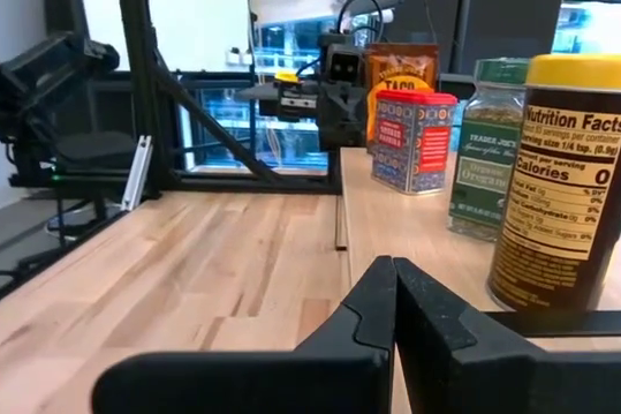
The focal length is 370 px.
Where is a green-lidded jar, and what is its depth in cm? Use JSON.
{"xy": [493, 111], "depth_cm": 21.3}
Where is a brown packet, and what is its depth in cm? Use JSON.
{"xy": [401, 62], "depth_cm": 43.8}
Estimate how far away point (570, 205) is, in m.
0.142
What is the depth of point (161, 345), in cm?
29.5
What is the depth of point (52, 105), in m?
0.745
